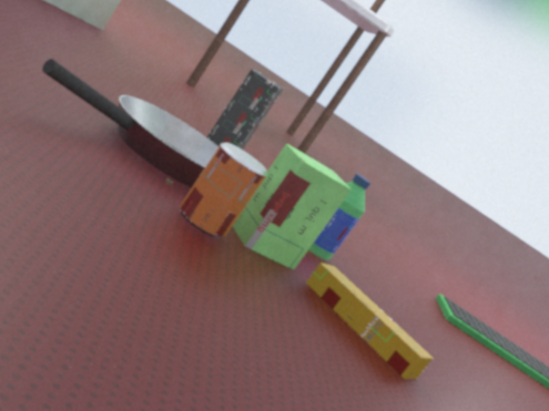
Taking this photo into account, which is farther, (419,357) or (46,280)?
(419,357)

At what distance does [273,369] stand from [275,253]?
0.342m

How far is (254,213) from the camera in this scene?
103.2 cm

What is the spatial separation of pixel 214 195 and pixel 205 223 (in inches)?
1.53

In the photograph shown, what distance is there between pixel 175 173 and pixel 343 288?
0.999 ft

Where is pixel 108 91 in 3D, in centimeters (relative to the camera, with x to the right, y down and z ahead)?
(-31.3, -21.5, 136.2)

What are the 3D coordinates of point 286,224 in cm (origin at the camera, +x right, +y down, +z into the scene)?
(1.7, 2.7, 102.3)

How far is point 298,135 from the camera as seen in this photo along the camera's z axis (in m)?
2.700

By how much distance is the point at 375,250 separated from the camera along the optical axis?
159.5cm

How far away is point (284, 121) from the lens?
2841 millimetres

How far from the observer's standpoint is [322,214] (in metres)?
1.036

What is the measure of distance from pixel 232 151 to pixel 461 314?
733mm

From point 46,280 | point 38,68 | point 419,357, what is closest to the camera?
point 46,280

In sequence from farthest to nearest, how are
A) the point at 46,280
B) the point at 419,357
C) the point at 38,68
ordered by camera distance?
the point at 38,68
the point at 419,357
the point at 46,280

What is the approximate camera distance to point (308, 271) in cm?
110.6

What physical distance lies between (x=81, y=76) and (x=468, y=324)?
2.851 ft

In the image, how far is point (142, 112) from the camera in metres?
1.236

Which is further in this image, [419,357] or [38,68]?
[38,68]

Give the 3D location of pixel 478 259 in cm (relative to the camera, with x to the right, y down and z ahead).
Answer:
(74.8, 20.0, 269.9)

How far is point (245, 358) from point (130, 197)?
11.79 inches

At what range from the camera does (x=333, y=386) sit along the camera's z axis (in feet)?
2.513

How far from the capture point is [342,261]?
130.2 cm
